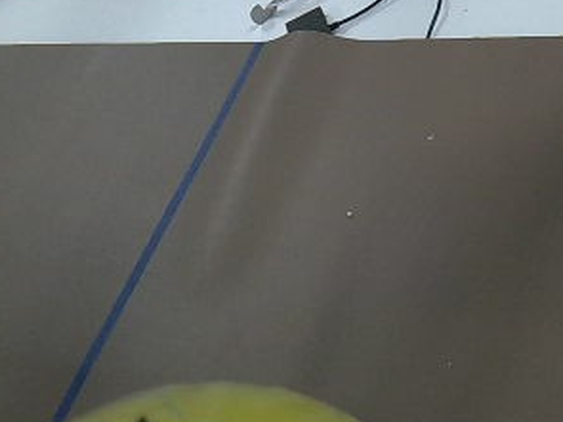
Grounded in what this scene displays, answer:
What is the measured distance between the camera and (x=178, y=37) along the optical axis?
102.1 centimetres

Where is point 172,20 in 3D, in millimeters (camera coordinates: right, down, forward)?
(-124, -220, 1046)

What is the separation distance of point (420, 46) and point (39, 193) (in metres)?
0.350

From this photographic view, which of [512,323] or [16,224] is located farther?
[16,224]

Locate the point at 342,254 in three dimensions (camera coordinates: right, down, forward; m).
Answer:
(0.041, 0.030, 0.592)

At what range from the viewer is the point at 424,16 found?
2.809 feet

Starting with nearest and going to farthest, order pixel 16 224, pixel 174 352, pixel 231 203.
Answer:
pixel 174 352
pixel 231 203
pixel 16 224

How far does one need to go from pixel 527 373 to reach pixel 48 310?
1.238 feet

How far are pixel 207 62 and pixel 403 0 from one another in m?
0.225

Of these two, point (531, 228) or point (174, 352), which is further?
point (174, 352)

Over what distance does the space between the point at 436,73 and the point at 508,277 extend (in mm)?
196

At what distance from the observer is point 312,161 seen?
659 millimetres

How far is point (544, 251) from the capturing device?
521 mm

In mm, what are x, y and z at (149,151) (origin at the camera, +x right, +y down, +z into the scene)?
(-108, -49, 749)

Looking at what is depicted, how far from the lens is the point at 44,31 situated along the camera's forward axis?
115.7 centimetres

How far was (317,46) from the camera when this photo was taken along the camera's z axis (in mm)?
734

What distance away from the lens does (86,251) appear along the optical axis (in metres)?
0.711

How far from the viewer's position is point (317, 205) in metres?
0.629

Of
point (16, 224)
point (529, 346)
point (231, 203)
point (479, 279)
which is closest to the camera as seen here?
point (529, 346)

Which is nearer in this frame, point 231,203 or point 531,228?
point 531,228

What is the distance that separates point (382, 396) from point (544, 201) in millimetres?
160

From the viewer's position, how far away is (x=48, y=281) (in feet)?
2.326

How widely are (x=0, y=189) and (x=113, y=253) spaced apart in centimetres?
17.3
